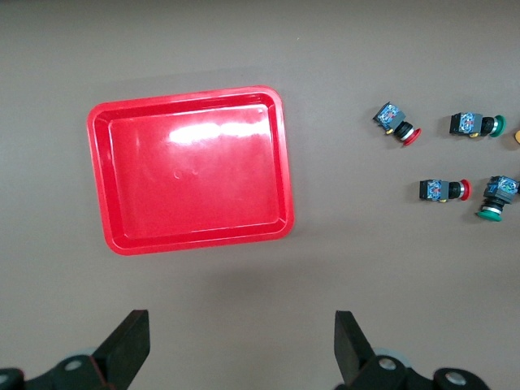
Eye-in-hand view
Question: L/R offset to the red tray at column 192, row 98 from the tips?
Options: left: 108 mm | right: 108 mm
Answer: left: 108 mm

